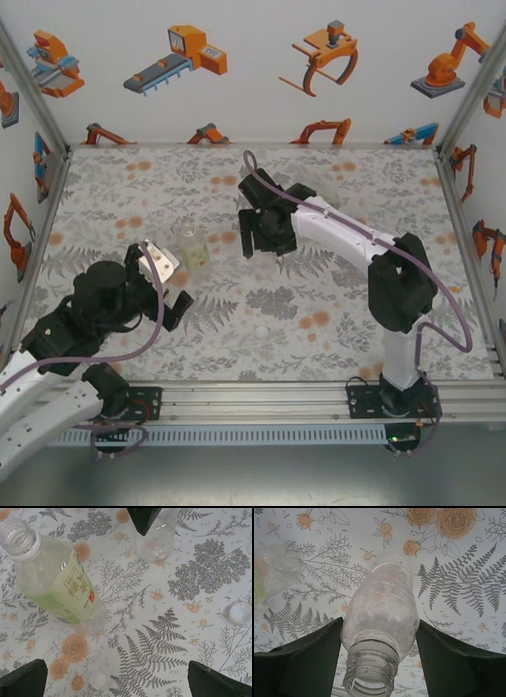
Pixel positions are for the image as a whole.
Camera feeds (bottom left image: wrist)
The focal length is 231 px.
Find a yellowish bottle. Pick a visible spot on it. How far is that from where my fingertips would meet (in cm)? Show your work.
Where the fingertips would meet: pixel (115, 664), depth ≈ 14.9 cm
Yellowish bottle: pixel (46, 565), depth ≈ 19.8 cm
Ahead = object depth − fingertip depth = 19.8 − 14.9 = 4.9 cm
Right of the fingertips ≈ -5.9 cm
Down from the fingertips ≈ -8.0 cm
Distance = √(ahead² + right² + down²) = √(4.9² + (-5.9)² + (-8.0)²) = 11.1 cm
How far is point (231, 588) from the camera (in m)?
0.349
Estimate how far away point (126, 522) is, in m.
0.411
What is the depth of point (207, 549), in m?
0.371
